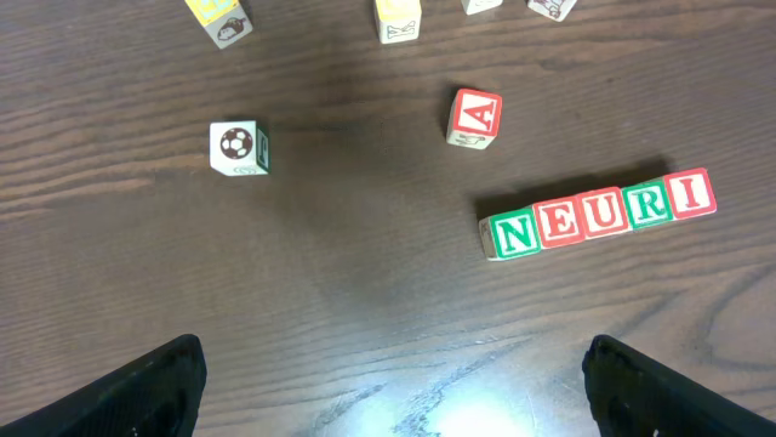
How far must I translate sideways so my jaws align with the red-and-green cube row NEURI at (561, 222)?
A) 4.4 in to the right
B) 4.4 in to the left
A
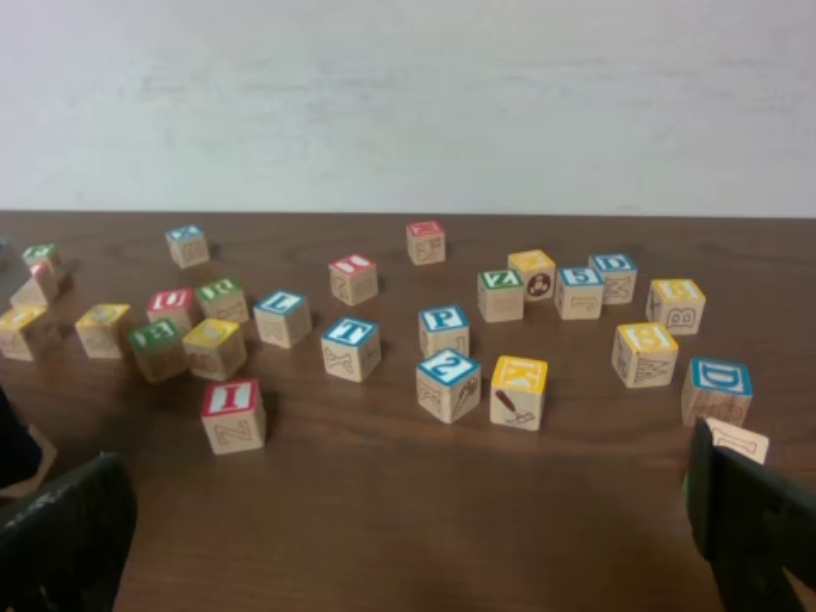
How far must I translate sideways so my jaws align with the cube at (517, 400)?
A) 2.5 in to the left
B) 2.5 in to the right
B
